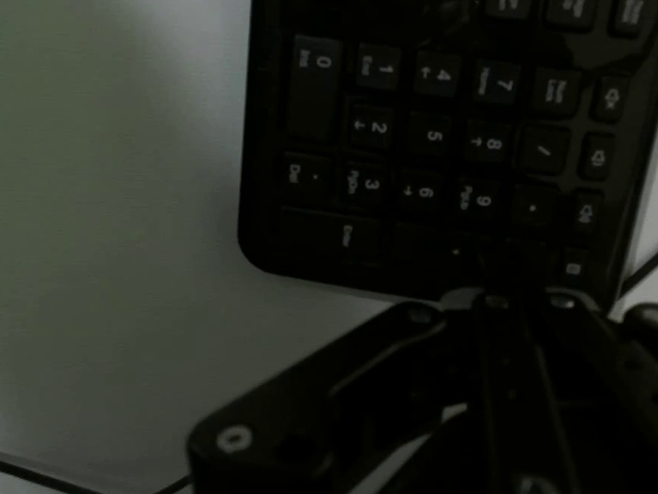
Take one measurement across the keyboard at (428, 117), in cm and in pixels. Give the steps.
Real size: about 13.6 cm
Endpoints: (246, 109), (656, 129)
Size in pixels = sqrt((656 - 246)^2 + (129 - 109)^2) = 410 px
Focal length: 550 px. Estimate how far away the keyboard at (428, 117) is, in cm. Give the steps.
Distance = focal length * real size / size in pixels = 550 * 13.6 / 410 = 18.2 cm
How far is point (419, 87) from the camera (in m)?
0.177
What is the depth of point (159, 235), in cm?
20.9
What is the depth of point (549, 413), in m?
0.084
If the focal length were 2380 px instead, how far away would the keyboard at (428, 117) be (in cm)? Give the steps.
Distance = focal length * real size / size in pixels = 2380 * 13.6 / 410 = 78.9 cm
